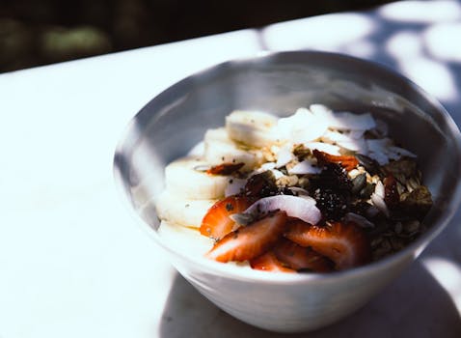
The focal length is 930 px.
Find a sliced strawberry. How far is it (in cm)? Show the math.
Pixel: (333, 241)
Edge pixels: (286, 228), (370, 253)
Size in pixels = sqrt((370 - 286)^2 + (253 - 228)^2) = 88 px
True size: about 3.6 cm
Depth = focal length * true size / size in pixels = 930 * 3.6 / 88 = 38.0 cm
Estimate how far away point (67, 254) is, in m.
0.45
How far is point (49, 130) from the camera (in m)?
0.52
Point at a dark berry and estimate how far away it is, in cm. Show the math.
Pixel: (331, 203)
Edge pixels: (314, 191), (344, 213)
Size in pixels = sqrt((344 - 314)^2 + (213 - 191)^2) = 37 px
True size: about 1.6 cm
Depth = focal length * true size / size in pixels = 930 * 1.6 / 37 = 40.2 cm
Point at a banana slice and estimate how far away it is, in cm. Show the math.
Pixel: (194, 180)
Edge pixels: (165, 170), (224, 189)
Size in pixels = sqrt((224 - 165)^2 + (189 - 170)^2) = 62 px
True size: about 2.9 cm
Depth = focal length * true size / size in pixels = 930 * 2.9 / 62 = 43.5 cm
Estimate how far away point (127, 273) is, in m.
0.43
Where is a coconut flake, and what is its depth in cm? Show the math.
Pixel: (288, 207)
Edge pixels: (251, 205), (319, 211)
Size in pixels = sqrt((319 - 251)^2 + (211 - 205)^2) = 68 px
True size: about 3.0 cm
Depth = focal length * true size / size in pixels = 930 * 3.0 / 68 = 41.0 cm
